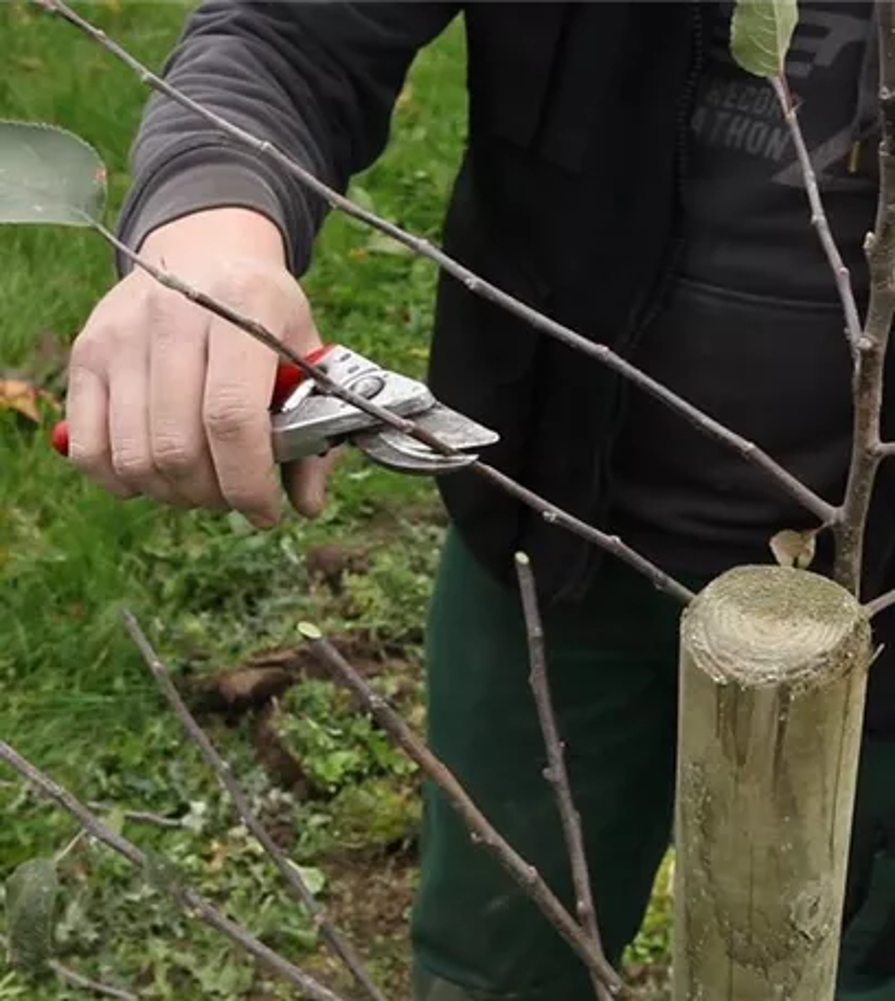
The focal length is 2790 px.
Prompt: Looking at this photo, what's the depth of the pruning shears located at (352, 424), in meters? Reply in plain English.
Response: The estimated depth of the pruning shears located at (352, 424) from the camera is 1.26m.

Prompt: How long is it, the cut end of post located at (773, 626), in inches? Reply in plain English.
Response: From one end to the other, the cut end of post located at (773, 626) is roughly 3in.

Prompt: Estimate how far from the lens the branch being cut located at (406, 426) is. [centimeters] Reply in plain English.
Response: Seen from the camera, the branch being cut located at (406, 426) lies at a depth of 115cm.

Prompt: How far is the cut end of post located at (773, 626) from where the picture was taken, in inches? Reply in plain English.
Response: Looking through the camera, the cut end of post located at (773, 626) is about 42in away.

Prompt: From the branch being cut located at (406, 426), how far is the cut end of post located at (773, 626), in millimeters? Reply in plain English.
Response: The distance from the branch being cut located at (406, 426) to the cut end of post located at (773, 626) is 180mm.

